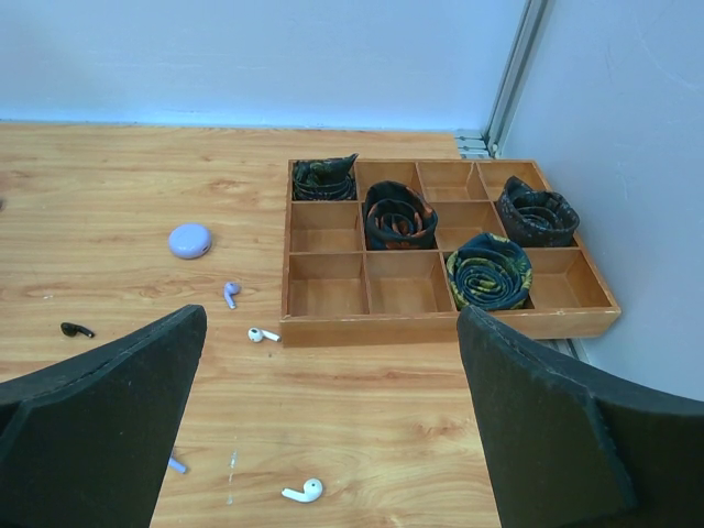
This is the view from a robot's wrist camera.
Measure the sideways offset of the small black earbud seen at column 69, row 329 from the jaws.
28.1 centimeters left
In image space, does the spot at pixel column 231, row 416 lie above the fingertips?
no
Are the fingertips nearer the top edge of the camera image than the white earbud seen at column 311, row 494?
yes
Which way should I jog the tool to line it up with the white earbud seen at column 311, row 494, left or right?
left
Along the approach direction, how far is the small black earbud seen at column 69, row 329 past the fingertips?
approx. 14.7 centimeters
